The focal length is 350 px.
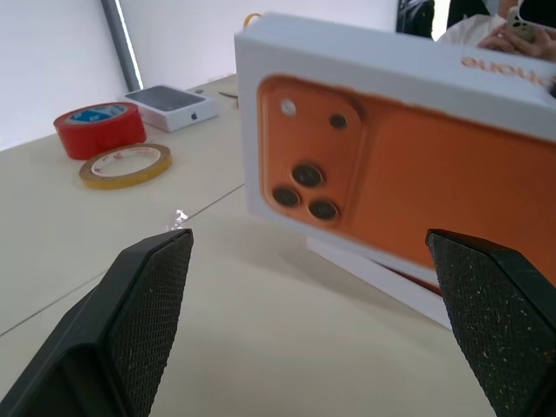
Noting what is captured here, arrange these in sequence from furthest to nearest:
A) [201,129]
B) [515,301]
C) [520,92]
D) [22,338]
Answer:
1. [201,129]
2. [22,338]
3. [520,92]
4. [515,301]

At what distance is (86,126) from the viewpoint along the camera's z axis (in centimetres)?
45.0

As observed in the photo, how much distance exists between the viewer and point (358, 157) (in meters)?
0.159

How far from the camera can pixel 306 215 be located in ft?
0.663

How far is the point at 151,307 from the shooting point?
7.1 cm

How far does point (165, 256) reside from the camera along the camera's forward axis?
80 millimetres

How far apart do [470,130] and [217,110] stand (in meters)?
0.498

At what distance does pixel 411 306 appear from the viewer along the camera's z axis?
216 millimetres

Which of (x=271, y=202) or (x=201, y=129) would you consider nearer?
(x=271, y=202)

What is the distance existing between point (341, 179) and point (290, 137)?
0.109 feet

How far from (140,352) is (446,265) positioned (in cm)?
7.7

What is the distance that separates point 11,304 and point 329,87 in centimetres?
27.0

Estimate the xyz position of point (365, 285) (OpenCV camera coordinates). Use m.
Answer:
(0.060, 0.053, 0.235)

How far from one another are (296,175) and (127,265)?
4.95 inches

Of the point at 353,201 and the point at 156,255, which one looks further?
the point at 353,201

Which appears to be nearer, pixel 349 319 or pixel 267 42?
pixel 267 42

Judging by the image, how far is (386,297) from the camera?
225mm

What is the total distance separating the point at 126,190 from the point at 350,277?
270 mm

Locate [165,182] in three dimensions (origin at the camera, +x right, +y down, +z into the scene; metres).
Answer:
(-0.127, -0.029, 0.389)

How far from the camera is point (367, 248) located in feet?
0.639

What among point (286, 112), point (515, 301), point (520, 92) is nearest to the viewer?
point (515, 301)

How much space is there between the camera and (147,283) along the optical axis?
0.229 feet

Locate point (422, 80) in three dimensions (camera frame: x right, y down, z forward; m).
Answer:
(0.053, -0.047, 0.125)
